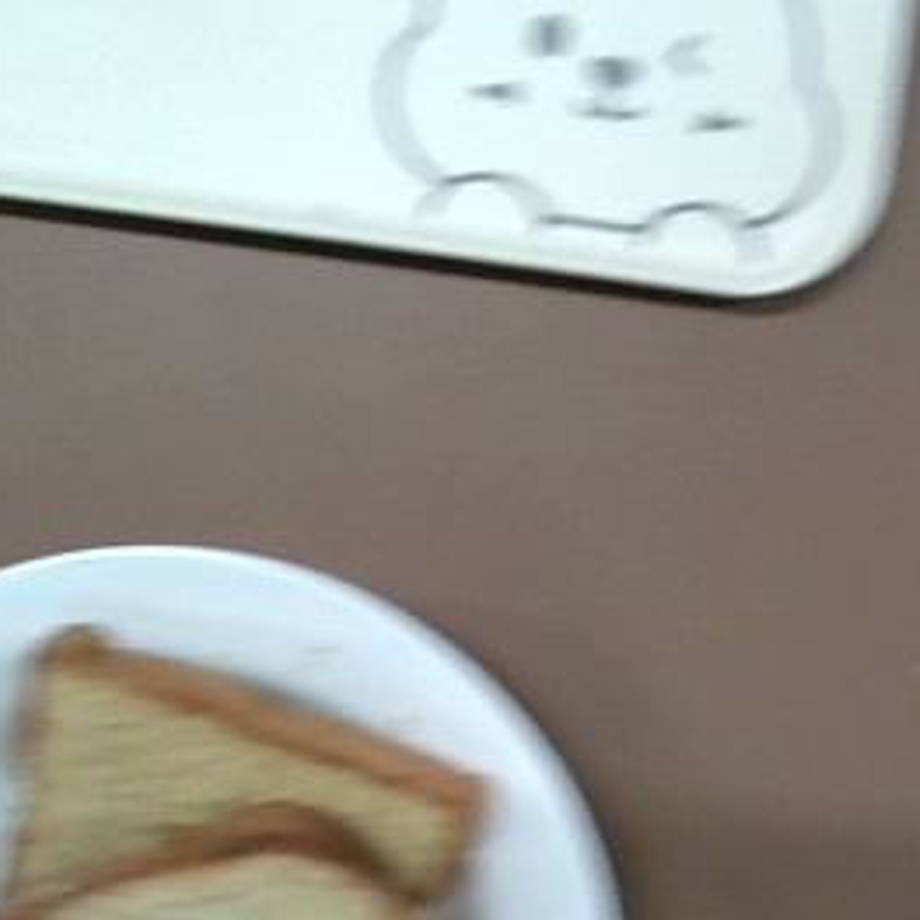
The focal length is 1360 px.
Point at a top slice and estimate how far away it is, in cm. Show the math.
Pixel: (141, 746)
Opposite edges: (21, 760), (454, 767)
Apparent size = √((454 − 21)² + (767 − 760)²) = 433 px
Physical size ≈ 10.9 cm
Distance from the camera = focal length × physical size ÷ apparent size = 1360 × 10.9 ÷ 433 = 34.2 cm
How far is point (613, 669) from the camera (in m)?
0.373
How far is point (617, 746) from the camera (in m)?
0.376
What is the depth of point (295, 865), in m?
0.323
